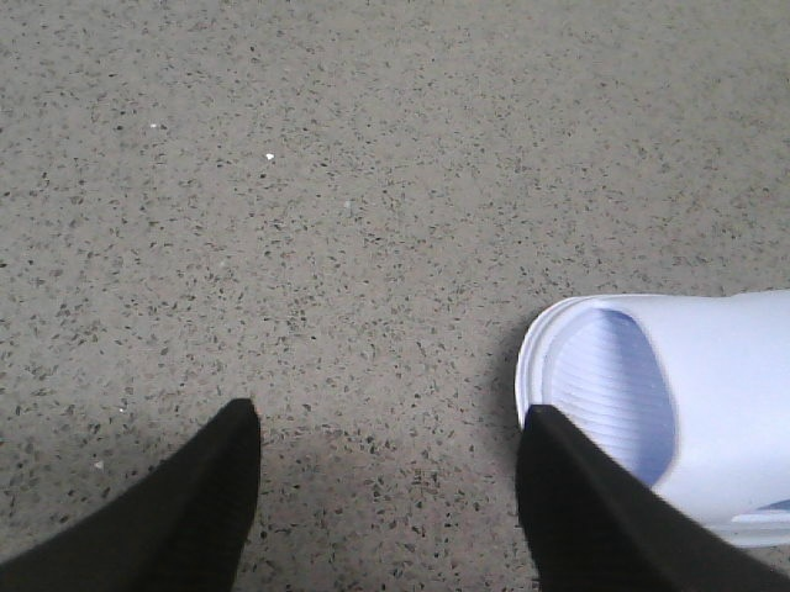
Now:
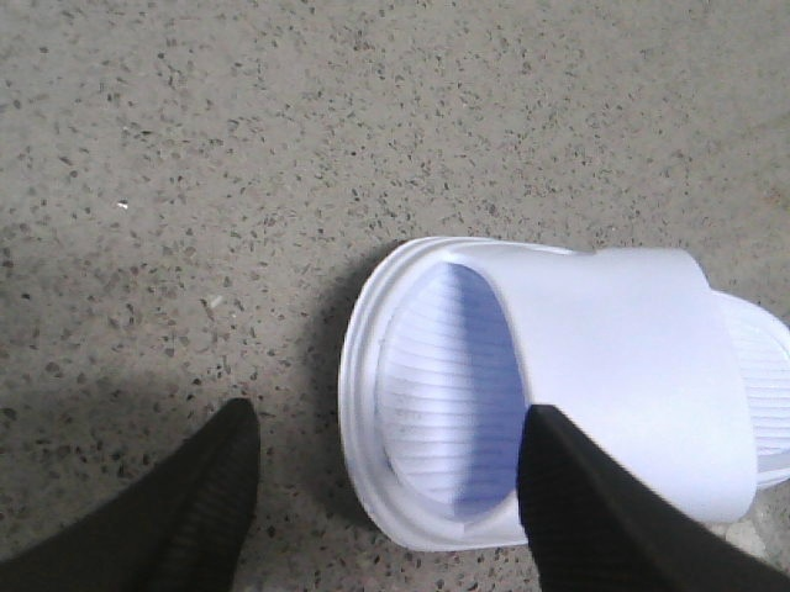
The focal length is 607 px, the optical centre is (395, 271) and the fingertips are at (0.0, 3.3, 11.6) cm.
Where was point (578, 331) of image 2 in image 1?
[717, 348]
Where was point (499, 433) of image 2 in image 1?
[659, 430]
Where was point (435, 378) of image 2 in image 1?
[596, 392]
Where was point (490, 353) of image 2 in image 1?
[643, 372]
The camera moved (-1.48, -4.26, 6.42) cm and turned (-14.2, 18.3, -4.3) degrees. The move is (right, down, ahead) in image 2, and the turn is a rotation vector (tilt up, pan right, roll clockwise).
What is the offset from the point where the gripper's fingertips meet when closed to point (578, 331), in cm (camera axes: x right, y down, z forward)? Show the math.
Match in image 1: (717, 348)
Lens distortion: small
With the camera's turn undone = (717, 348) rotated by (14.2, -18.3, 4.3) degrees = (496, 210)
Parallax in y = 210 − 331 = -121 px
Pixels from centre = 210 − 271 = -61 px
Depth = (focal length × move down − pixels from centre × move ahead) / parallax = (607 × (-4.26) − (-61) × 6.42) / (-121) = (-2585.82 − (-391.62)) / (-121) = -2194.2 / (-121) = 18.1 cm
Right of the camera = (x − centre x) × depth / focal length = (578 − 395) × 18.1 / 607 = 5.5 cm
Down from the camera = (y − centre y) × depth / focal length = (331 − 271) × 18.1 / 607 = 1.8 cm
Offset = (right, down, depth) − fingertips = (5.5, 1.8, 18.1) − (0.0, 3.3, 11.6) = (5.5, -1.5, 6.5) cm
Would closing now pinch that exact spot? no
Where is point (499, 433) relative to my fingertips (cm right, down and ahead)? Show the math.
Match in image 1: (659, 430)
Lens distortion: small
With the camera's turn undone = (659, 430) rotated by (14.2, -18.3, 4.3) degrees = (439, 279)
Parallax in y = 279 − 433 = -154 px
Pixels from centre = 279 − 271 = 8 px
Depth = (focal length × move down − pixels from centre × move ahead) / parallax = (607 × (-4.26) − 8 × 6.42) / (-154) = (-2585.82 − 51.36) / (-154) = -2637.18 / (-154) = 17.1 cm
Right of the camera = (x − centre x) × depth / focal length = (499 − 395) × 17.1 / 607 = 2.9 cm
Down from the camera = (y − centre y) × depth / focal length = (433 − 271) × 17.1 / 607 = 4.6 cm
Offset = (right, down, depth) − fingertips = (2.9, 4.6, 17.1) − (0.0, 3.3, 11.6) = (2.9, 1.3, 5.5) cm
Would closing now pinch that exact spot? no
